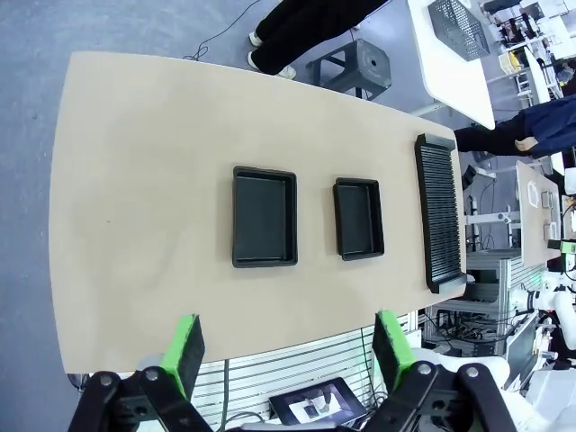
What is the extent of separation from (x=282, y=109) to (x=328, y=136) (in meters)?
0.133

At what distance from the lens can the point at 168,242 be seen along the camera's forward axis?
1.811ft

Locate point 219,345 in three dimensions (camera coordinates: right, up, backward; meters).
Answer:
(-0.135, -0.242, -0.585)

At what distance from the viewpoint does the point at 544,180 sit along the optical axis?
68.33 inches

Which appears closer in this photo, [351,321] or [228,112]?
[228,112]

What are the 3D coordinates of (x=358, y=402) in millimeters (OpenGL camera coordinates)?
(200, -525, -812)

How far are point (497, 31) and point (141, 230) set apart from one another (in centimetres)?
634.3

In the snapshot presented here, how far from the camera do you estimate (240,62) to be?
5.253 feet

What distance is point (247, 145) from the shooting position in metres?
0.643

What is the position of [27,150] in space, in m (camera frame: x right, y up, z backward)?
(-1.135, 0.300, -1.053)

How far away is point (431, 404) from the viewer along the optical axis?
0.298 ft

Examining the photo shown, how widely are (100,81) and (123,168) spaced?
0.588 ft

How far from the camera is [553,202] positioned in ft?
5.965

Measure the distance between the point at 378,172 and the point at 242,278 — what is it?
18.07 inches

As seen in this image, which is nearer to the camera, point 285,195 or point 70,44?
point 285,195

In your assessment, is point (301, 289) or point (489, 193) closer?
point (301, 289)

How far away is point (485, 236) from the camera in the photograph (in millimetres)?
2975

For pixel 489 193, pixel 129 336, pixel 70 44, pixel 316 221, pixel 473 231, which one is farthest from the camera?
pixel 489 193

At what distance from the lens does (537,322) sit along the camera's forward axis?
5.999ft

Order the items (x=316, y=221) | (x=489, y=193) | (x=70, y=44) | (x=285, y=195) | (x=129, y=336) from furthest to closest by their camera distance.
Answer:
1. (x=489, y=193)
2. (x=70, y=44)
3. (x=316, y=221)
4. (x=285, y=195)
5. (x=129, y=336)

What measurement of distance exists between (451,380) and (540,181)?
2278mm

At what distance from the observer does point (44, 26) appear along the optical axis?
3.432 feet

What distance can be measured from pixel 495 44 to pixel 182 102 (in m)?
5.563
